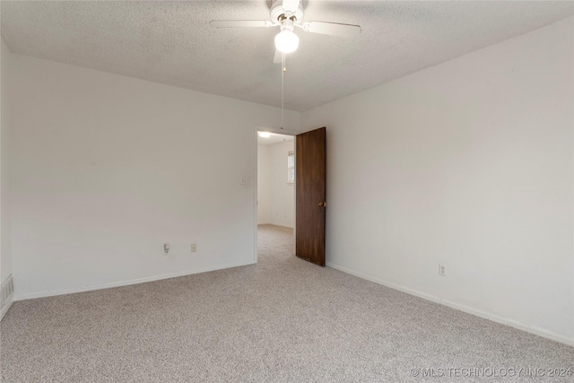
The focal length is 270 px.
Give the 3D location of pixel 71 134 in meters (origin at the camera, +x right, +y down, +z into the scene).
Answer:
(-2.35, -0.63, 3.00)

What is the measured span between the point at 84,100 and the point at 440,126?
3863 millimetres

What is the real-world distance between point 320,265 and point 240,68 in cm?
291

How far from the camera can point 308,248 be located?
441cm

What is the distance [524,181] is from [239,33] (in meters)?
2.69

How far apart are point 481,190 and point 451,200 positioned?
0.28 m

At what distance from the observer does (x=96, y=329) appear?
2.24 m

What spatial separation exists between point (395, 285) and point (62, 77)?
4385 millimetres

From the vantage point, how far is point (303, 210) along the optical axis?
14.8 ft

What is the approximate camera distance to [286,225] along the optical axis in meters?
8.17

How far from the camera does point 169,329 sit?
2.25 meters

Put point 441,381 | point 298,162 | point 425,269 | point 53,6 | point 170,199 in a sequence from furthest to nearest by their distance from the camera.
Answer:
point 298,162 → point 170,199 → point 425,269 → point 53,6 → point 441,381

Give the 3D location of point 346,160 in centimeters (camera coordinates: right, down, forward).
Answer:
(85, -45, 392)

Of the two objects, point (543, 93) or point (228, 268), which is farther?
point (228, 268)

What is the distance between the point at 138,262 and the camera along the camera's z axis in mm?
3377

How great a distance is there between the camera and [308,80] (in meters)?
3.32

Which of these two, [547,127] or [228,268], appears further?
[228,268]

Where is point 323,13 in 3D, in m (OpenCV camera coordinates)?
(0.27, -1.35, 2.07)

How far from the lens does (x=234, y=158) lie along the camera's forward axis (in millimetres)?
4094

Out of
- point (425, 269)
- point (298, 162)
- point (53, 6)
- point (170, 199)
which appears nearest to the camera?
point (53, 6)

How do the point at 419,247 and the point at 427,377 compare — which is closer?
the point at 427,377

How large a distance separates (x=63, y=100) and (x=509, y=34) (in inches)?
171

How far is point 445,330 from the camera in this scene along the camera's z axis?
89.4 inches
